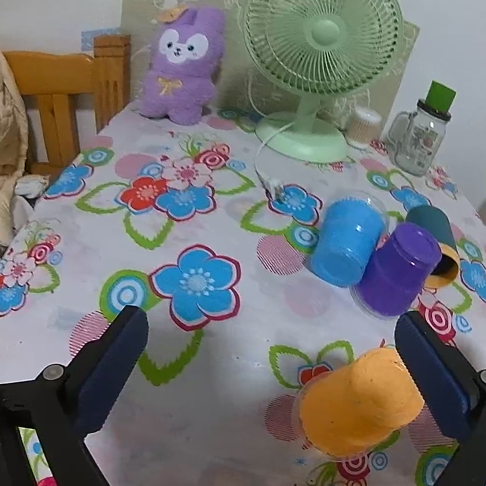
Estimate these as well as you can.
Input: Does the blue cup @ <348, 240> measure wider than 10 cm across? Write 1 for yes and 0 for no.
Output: 0
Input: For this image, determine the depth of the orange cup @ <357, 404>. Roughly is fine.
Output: 14 cm.
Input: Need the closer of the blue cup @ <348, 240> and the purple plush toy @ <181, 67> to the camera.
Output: The blue cup is nearer the lens.
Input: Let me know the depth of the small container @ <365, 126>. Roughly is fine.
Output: Estimated at 55 cm.
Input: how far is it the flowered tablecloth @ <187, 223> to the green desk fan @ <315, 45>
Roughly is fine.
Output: Estimated: 27 cm.
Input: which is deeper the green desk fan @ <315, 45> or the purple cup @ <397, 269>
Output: The green desk fan is further.
